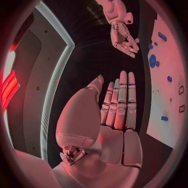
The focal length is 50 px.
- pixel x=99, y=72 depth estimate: 725 mm
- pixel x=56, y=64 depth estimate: 1078 mm
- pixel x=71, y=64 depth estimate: 1127 mm
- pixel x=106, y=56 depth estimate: 756 mm
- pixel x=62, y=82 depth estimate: 1052 mm
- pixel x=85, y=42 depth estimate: 1224 mm
